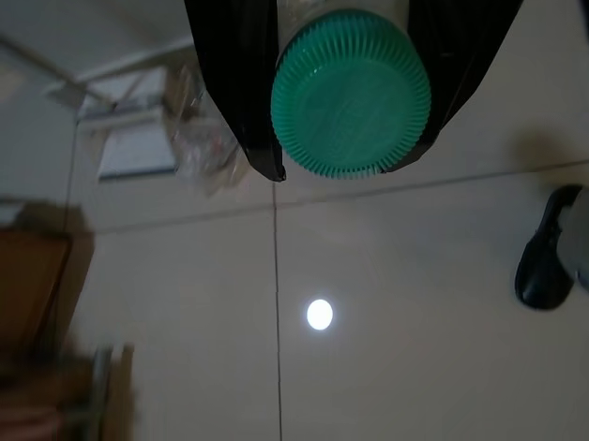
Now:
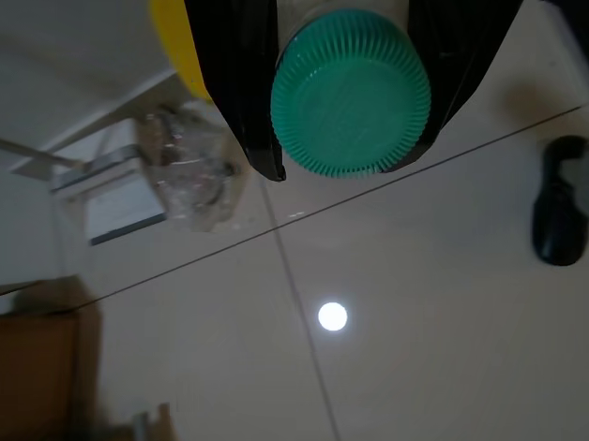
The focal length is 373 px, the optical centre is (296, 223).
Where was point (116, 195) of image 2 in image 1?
[135, 139]
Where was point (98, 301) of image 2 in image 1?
[93, 233]
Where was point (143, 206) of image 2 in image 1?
[156, 155]
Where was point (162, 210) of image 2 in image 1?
[174, 164]
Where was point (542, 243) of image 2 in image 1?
[525, 284]
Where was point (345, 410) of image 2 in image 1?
[294, 395]
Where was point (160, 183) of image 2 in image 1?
[176, 138]
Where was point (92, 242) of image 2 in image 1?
[101, 179]
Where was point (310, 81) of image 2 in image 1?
on the gripper
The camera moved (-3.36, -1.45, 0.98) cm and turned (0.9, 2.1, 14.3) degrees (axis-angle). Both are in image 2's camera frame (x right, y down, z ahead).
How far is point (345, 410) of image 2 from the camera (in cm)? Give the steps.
Match in image 1: (294, 395)
Lens distortion: small
With the camera's turn undone = (294, 395) rotated by (-0.9, -2.1, -14.3) degrees = (324, 399)
Disparity in x = 324 − 345 = -21 px
Pixels from centre = 324 − 296 = 28 px
Depth = (focal length × move right − pixels from centre × move ahead) / disparity = (373 × (-3.36) − 28 × 0.98) / (-21) = (-1253.28 − 27.44) / (-21) = -1280.72 / (-21) = 61.0 cm
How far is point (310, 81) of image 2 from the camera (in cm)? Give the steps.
Match in image 1: it moves with the camera, so can't triangulate
Depth ≈ 6.5 cm
